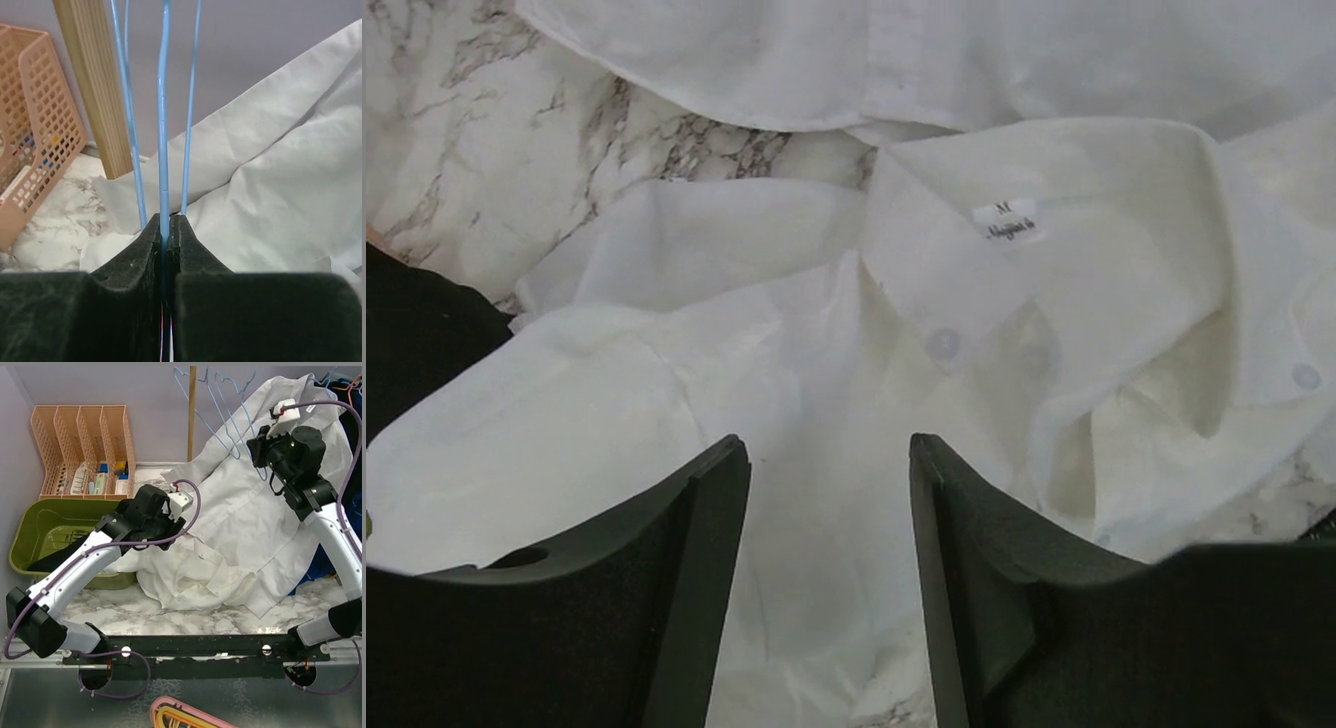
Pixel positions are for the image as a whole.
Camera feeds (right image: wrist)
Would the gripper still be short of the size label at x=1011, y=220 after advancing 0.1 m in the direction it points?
yes

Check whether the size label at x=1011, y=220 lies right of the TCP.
yes

